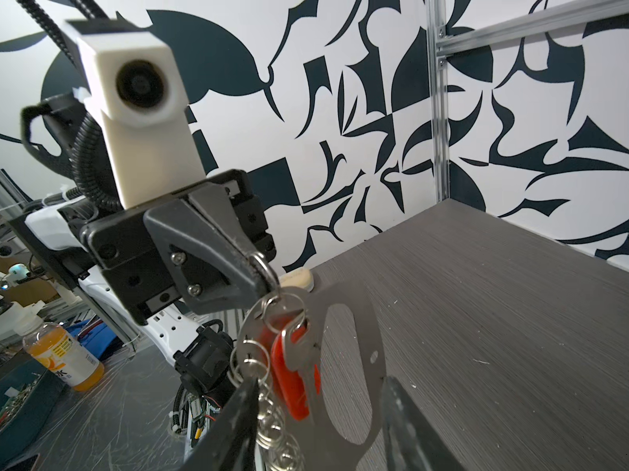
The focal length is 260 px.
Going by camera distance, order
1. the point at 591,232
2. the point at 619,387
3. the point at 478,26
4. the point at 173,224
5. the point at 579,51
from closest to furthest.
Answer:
the point at 173,224 → the point at 619,387 → the point at 579,51 → the point at 591,232 → the point at 478,26

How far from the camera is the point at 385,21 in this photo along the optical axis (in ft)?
2.153

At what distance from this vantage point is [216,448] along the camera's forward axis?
0.062 metres

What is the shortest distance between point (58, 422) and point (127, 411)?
0.180 metres

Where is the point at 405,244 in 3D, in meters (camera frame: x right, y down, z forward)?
(0.254, 0.025, 0.730)

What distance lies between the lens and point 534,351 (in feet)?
1.355

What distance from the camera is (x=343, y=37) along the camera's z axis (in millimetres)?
639

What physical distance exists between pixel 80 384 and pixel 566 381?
0.961 metres

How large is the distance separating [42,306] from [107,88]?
1.402m

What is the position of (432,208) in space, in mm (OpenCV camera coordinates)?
(379, -80, 839)

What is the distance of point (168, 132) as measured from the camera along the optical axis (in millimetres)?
154

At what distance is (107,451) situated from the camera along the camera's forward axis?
0.495 meters

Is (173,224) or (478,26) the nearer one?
(173,224)

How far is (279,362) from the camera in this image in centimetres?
10.8

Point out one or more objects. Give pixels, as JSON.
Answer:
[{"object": "keyring", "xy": [294, 355]}]

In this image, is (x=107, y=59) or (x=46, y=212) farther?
(x=46, y=212)

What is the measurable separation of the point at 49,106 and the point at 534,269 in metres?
0.740

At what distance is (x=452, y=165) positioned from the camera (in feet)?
2.703
